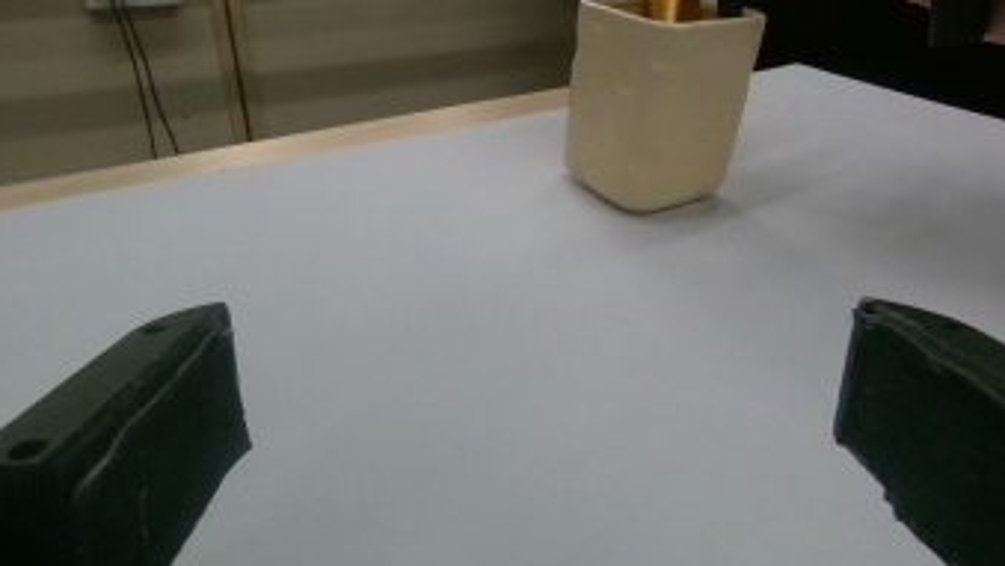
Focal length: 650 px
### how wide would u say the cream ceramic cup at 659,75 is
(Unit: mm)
99 millimeters

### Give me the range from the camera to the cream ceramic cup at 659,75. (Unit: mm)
329 millimeters

